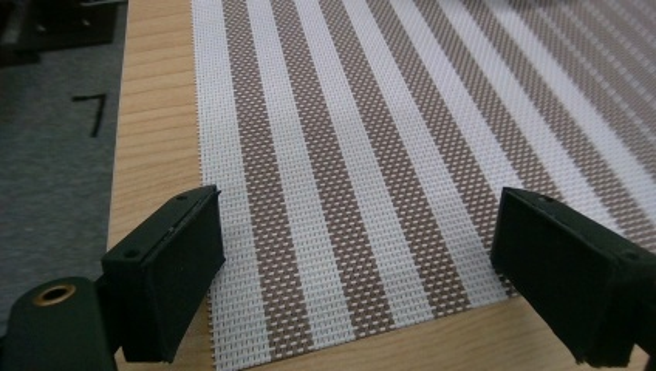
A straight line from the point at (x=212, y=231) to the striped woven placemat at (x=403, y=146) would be 0.071 m long.
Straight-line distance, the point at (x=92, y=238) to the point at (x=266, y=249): 0.866 m.
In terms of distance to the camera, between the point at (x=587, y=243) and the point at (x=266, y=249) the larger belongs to the point at (x=266, y=249).
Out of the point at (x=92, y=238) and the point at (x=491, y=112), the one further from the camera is the point at (x=92, y=238).
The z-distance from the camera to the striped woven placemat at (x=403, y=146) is 0.120 m.
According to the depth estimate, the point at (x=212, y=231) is 0.083 m from the camera.
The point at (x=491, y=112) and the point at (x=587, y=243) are 0.079 m apart.
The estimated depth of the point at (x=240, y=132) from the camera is 0.123 m.
